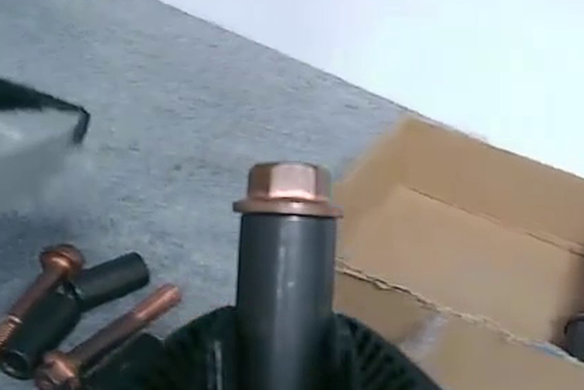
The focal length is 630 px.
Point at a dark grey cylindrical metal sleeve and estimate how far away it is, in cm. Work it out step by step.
Pixel: (288, 250)
Endpoints: (237, 312), (330, 317)
Span in the image = √((330 - 237)² + (317 - 312)²) = 93 px
True span ≈ 1.8 cm
Depth = focal length × true span / span in the image = 630 × 1.8 / 93 = 12.2 cm
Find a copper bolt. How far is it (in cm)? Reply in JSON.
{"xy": [62, 262], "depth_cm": 28.8}
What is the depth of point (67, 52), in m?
0.50
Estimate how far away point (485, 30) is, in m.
0.46
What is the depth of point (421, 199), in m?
0.40
